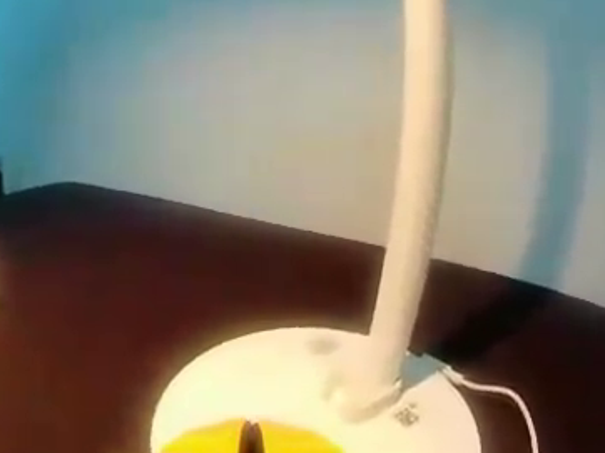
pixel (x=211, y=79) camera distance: 19 inches
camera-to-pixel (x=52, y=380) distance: 6 inches
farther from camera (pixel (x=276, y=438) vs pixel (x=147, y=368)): pixel (x=147, y=368)
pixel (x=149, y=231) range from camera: 16 inches
